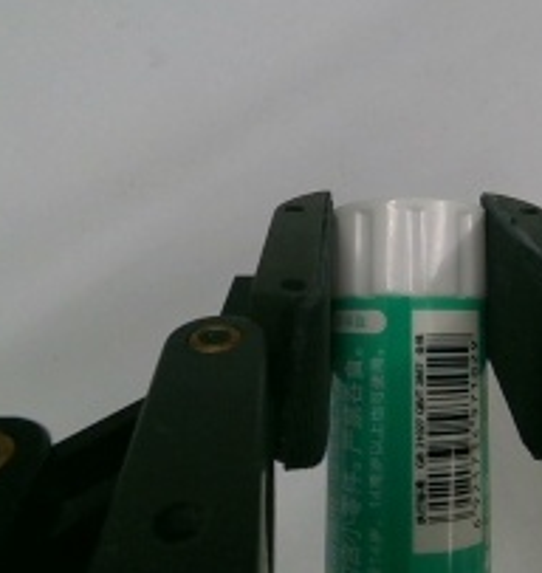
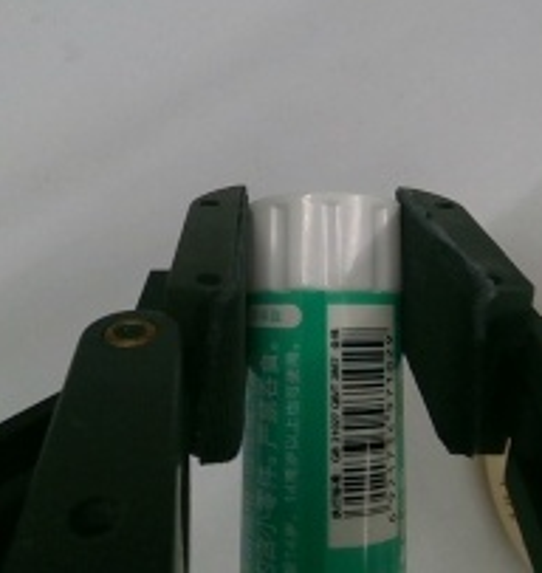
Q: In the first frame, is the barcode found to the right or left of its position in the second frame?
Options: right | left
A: right
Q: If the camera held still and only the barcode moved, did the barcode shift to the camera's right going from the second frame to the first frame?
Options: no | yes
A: yes
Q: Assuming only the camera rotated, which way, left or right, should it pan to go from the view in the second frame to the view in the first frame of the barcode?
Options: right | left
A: left
